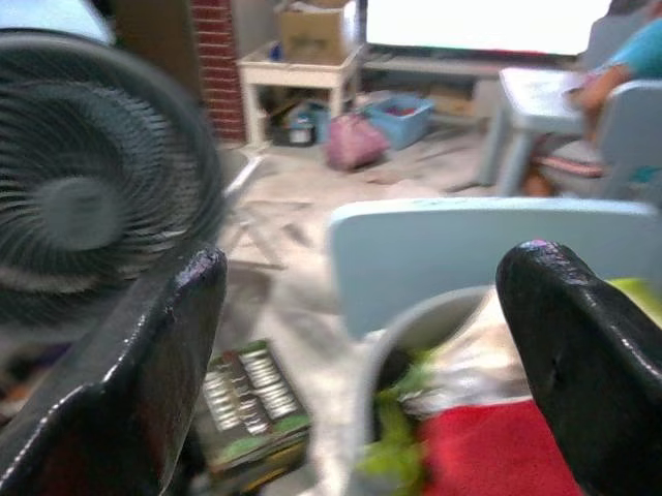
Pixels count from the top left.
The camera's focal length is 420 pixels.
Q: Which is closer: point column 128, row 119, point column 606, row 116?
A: Point column 128, row 119
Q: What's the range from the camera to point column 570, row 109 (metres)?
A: ~1.252 m
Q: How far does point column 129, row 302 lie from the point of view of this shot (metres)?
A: ~0.067 m
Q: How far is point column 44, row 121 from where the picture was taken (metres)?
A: ~0.330 m
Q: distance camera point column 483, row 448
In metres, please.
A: ~0.252 m
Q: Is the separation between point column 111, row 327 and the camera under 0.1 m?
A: Yes
